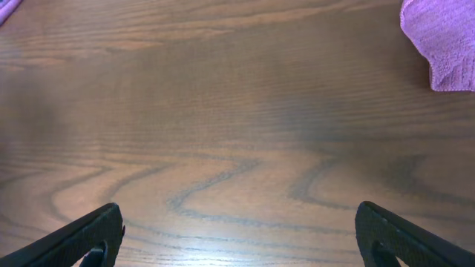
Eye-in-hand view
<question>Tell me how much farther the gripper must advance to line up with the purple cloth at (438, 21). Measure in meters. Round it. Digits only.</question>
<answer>0.20</answer>
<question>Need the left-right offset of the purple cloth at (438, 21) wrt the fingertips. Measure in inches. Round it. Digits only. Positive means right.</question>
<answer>8</answer>
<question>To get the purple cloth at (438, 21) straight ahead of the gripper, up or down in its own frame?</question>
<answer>up</answer>
